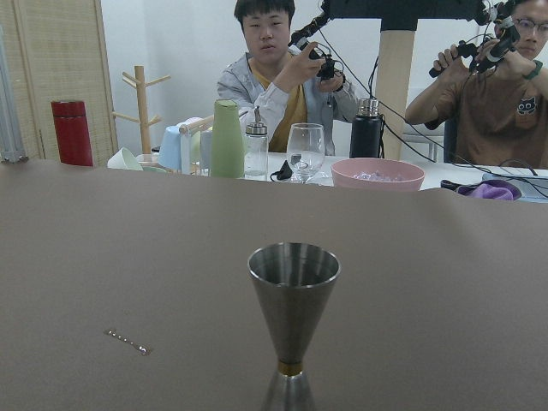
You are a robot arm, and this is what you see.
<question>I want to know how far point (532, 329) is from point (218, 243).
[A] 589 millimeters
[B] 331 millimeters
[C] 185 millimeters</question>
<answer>[B]</answer>
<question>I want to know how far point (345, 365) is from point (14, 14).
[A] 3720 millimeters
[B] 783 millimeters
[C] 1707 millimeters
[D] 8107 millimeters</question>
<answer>[C]</answer>
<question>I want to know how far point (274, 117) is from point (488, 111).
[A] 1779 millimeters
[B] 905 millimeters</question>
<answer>[B]</answer>
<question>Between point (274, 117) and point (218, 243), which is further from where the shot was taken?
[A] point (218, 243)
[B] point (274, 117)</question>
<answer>[B]</answer>
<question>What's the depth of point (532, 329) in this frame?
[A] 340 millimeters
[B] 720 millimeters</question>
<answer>[A]</answer>
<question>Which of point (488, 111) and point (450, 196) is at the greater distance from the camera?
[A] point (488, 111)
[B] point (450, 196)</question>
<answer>[A]</answer>
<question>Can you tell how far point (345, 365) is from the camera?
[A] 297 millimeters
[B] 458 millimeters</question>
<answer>[A]</answer>
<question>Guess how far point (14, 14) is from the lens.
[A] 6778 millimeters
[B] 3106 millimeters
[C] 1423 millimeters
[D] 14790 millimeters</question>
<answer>[C]</answer>
